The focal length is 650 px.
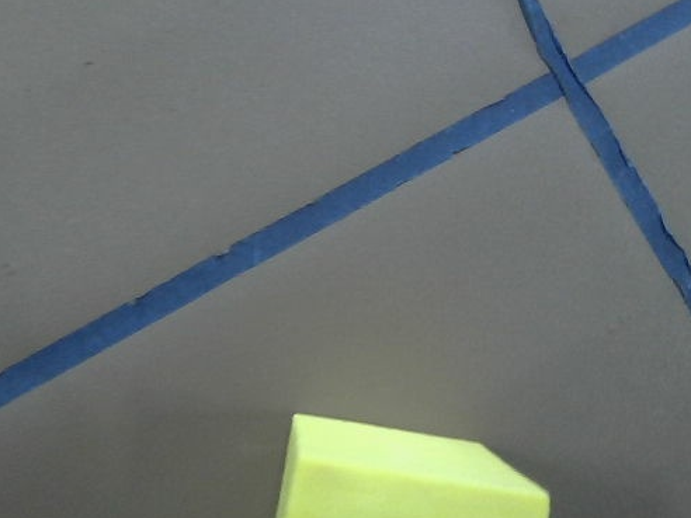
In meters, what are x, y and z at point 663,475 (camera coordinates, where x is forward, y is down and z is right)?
(0.221, 0.072, 0.106)

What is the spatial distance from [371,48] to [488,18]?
0.04m

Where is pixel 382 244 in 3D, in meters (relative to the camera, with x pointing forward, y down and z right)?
(0.218, -0.005, 0.012)

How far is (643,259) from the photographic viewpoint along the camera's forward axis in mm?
227

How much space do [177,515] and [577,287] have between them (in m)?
0.15

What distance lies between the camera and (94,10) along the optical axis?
216 millimetres

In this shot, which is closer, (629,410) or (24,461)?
(24,461)

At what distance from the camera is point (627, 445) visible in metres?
0.22

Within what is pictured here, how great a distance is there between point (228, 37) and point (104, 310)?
0.10 m

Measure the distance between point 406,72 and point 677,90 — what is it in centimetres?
9.8

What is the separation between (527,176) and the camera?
8.86 inches

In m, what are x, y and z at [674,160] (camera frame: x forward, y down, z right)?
(0.231, -0.035, 0.116)

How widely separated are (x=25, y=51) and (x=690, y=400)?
25.1 centimetres

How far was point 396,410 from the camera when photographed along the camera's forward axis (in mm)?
214

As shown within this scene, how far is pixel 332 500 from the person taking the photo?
0.501 feet

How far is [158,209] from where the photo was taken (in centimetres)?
21.2

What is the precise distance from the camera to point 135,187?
8.33 inches

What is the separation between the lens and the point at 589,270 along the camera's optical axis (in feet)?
0.74

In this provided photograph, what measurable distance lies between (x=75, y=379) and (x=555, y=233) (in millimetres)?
165
